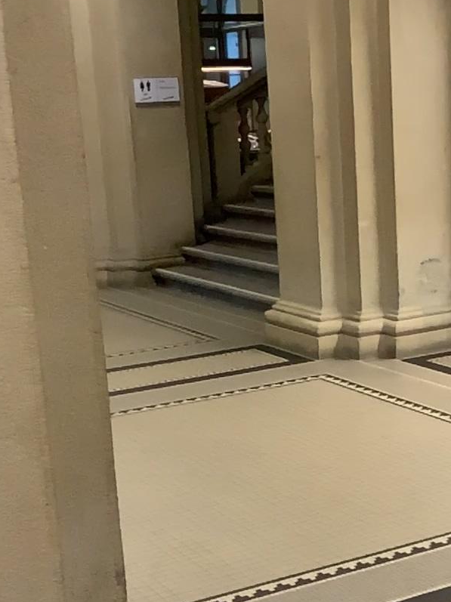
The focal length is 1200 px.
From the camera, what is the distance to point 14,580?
237cm

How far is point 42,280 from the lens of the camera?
235 centimetres

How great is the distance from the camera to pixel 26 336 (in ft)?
7.59

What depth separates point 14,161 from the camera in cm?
233

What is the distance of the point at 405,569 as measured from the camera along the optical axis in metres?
4.04
